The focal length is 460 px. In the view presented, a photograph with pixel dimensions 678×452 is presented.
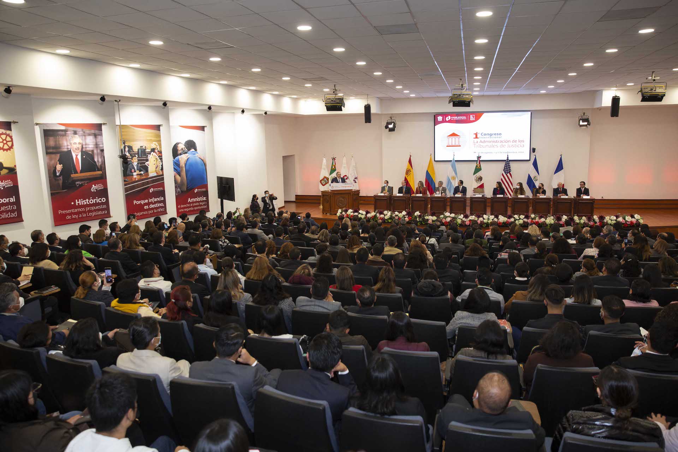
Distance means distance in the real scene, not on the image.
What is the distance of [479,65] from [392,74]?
213cm

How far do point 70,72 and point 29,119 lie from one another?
1.36 m

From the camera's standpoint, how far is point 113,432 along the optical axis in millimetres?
2297

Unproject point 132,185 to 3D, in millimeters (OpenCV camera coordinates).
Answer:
(-5137, -1017, 11578)

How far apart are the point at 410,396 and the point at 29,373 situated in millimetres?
2797

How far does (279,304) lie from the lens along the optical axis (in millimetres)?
4723

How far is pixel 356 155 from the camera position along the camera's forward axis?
63.4ft

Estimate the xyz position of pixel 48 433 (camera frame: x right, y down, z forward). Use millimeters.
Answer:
(-1462, 1041, 2334)

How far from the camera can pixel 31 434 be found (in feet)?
7.59

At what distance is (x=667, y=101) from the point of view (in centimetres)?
1484

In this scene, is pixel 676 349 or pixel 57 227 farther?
pixel 57 227

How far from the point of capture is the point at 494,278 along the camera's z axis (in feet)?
20.2

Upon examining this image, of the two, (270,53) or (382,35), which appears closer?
(382,35)

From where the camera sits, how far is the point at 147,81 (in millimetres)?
10148

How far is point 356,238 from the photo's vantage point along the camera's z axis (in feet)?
25.1

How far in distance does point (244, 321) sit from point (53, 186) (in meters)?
7.20

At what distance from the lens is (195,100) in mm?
11727

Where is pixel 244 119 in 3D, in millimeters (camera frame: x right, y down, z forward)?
(-3165, -3542, 15500)

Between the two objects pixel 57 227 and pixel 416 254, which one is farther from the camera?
pixel 57 227

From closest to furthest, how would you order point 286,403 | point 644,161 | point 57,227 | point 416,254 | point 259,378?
1. point 286,403
2. point 259,378
3. point 416,254
4. point 57,227
5. point 644,161

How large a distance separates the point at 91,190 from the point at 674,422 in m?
11.0

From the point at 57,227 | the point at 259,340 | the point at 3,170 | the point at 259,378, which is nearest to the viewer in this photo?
the point at 259,378

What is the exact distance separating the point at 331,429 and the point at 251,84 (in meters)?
11.5
